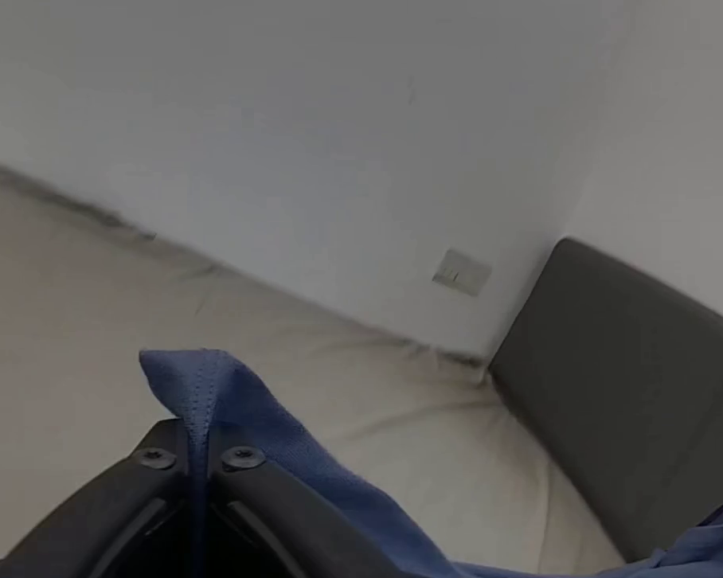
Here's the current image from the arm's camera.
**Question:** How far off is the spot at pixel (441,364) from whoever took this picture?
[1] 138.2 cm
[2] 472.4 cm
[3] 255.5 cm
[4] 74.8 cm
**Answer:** [1]

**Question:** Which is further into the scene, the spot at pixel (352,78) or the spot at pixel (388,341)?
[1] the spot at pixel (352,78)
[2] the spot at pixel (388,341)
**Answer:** [2]

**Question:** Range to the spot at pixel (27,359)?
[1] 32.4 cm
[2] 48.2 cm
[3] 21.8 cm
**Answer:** [2]

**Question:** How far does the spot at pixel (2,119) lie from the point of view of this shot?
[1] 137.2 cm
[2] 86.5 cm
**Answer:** [2]

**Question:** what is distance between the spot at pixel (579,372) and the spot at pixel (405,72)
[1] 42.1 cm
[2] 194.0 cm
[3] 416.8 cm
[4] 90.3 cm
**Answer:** [4]

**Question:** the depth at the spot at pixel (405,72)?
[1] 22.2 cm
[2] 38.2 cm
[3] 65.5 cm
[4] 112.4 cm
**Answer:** [4]

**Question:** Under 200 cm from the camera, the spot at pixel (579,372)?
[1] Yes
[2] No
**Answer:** [1]

